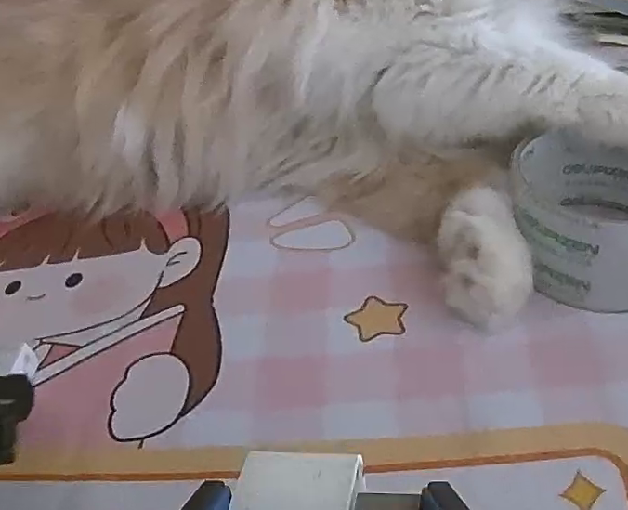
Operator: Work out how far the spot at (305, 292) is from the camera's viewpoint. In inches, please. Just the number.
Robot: 12
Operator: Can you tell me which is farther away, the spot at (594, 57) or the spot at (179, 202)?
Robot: spot at (179, 202)
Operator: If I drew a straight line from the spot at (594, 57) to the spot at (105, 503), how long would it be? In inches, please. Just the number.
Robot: 11
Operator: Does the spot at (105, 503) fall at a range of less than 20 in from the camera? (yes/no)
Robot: Yes
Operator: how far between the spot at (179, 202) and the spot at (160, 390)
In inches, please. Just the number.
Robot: 5
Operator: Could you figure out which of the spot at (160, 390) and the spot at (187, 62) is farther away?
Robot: spot at (187, 62)
